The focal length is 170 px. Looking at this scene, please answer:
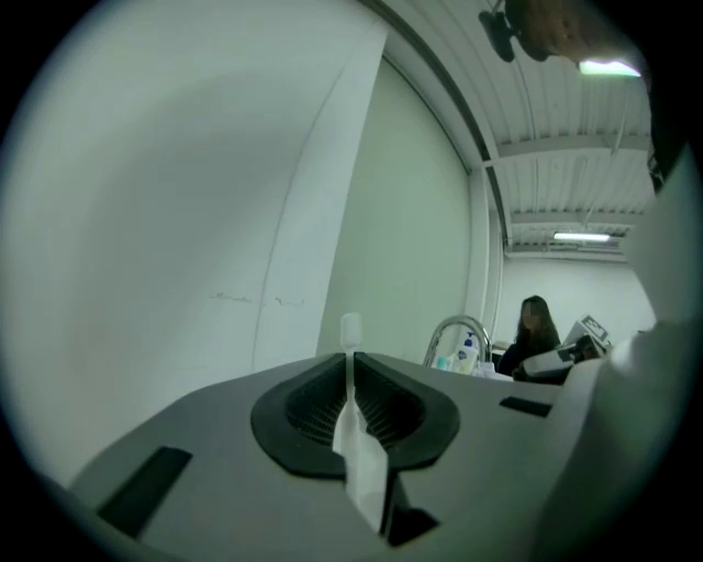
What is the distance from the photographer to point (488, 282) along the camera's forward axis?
187.5 centimetres

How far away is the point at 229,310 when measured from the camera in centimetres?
16.7

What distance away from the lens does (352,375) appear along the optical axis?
0.337 ft

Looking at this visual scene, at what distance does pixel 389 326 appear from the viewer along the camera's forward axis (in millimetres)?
634

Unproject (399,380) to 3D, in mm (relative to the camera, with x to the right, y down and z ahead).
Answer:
(24, 49, 71)

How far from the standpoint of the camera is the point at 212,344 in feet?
0.504

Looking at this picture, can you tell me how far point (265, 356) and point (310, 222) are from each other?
193 millimetres

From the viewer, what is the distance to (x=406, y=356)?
746mm

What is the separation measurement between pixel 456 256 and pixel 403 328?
0.779m

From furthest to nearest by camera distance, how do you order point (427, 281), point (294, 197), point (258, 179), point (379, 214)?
point (427, 281) → point (379, 214) → point (294, 197) → point (258, 179)

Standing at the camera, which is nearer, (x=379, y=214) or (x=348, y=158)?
(x=348, y=158)

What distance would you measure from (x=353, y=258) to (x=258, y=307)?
0.346 m

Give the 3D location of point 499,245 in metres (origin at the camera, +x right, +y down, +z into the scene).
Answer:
(2.116, -0.473, 1.858)

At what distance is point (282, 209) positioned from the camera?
198mm

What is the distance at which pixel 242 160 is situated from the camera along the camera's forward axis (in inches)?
6.22

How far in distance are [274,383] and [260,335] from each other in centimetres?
14.5

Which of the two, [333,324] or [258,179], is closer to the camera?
[258,179]
